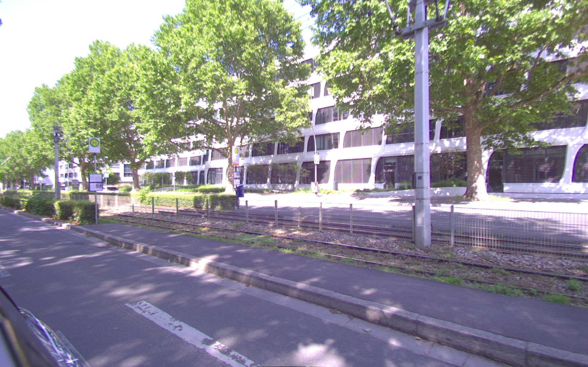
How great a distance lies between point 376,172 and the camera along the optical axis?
120 ft

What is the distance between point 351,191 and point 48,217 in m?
25.7

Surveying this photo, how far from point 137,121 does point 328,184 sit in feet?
96.3

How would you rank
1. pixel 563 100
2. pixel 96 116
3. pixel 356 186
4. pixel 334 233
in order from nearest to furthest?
pixel 334 233 → pixel 563 100 → pixel 356 186 → pixel 96 116

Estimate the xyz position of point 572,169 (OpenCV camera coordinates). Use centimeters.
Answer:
(2309, -105, 2490)

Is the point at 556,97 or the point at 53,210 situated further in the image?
the point at 556,97

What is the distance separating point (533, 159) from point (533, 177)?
1.57 m

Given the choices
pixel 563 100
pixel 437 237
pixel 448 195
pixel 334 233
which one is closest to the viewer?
pixel 437 237

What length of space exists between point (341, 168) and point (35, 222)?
31.6 meters

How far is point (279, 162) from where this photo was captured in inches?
1820

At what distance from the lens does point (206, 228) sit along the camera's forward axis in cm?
1075

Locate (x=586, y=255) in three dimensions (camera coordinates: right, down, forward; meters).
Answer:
(5.93, 1.43, 6.10)

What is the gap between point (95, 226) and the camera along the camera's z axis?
1120 centimetres

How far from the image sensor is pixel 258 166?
43.5 meters

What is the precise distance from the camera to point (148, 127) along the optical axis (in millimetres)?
38173

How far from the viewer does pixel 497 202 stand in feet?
58.7

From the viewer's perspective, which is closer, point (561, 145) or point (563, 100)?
point (563, 100)

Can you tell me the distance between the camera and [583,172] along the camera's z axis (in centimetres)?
2477

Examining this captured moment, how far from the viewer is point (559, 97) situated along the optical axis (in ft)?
57.1

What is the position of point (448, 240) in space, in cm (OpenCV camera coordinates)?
(400, 142, 766)

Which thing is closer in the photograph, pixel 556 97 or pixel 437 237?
pixel 437 237

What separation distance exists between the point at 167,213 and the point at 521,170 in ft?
97.0

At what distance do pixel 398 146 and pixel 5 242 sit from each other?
109 ft
